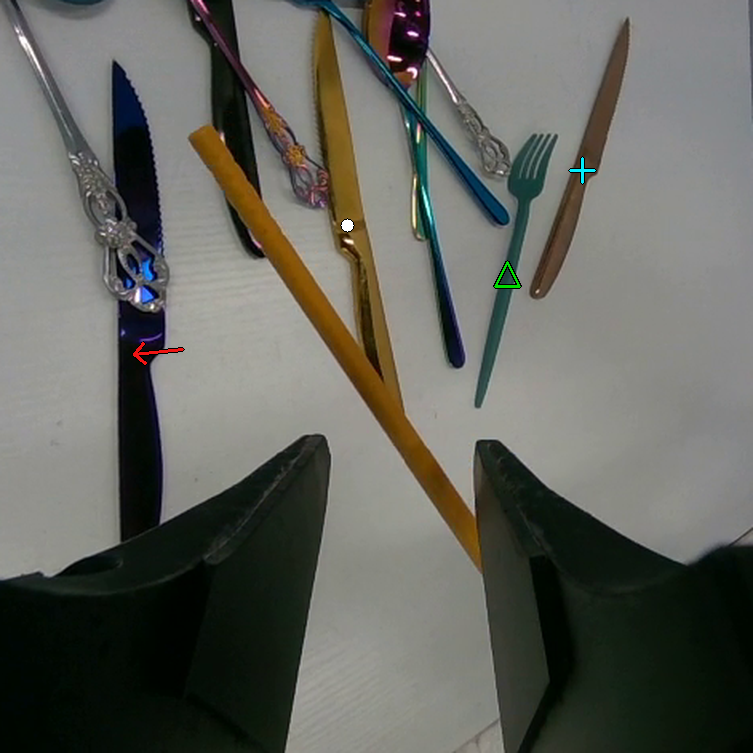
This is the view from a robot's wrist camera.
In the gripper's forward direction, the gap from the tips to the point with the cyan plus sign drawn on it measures 29 cm.
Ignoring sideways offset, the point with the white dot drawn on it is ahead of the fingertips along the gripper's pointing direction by 18 cm.
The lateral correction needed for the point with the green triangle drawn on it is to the right.
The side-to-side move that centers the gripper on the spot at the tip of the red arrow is 12 cm to the left.
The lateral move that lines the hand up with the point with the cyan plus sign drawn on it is 11 cm to the right.
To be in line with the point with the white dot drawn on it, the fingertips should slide 3 cm to the left.
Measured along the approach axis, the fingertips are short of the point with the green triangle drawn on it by 21 cm.
